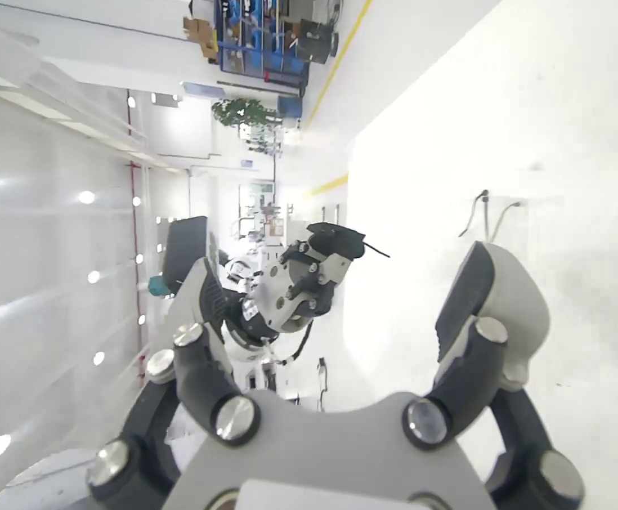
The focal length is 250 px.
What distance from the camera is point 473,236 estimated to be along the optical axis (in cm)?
27.2

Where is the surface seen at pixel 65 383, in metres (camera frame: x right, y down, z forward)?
(-3.945, 2.076, 4.678)

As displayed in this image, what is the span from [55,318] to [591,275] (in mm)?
6181

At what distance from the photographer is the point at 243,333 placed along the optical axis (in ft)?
0.887

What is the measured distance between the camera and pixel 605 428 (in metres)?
0.163

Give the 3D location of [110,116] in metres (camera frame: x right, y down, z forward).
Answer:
(-4.022, -2.875, 5.450)

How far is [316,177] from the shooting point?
3947 mm

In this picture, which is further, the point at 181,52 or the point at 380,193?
the point at 181,52

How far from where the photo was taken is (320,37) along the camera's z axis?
9.683 feet

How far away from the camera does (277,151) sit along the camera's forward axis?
20.972 feet

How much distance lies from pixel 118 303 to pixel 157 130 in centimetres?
412.1

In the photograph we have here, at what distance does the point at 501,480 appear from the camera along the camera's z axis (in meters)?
0.064

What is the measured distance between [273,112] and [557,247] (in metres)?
5.791

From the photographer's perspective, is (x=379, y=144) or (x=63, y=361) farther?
(x=63, y=361)

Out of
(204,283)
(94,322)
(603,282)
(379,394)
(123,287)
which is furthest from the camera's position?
(123,287)

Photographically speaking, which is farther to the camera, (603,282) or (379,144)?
(379,144)

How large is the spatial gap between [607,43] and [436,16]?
1.733 metres

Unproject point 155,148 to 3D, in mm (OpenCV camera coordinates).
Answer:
(-3783, -2675, 6536)

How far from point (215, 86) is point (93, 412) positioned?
20.833 feet

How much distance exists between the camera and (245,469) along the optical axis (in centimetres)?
5.5

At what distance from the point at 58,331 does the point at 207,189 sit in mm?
3977

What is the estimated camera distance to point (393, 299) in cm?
45.5

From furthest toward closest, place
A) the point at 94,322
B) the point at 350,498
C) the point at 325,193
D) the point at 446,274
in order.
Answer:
the point at 94,322
the point at 325,193
the point at 446,274
the point at 350,498
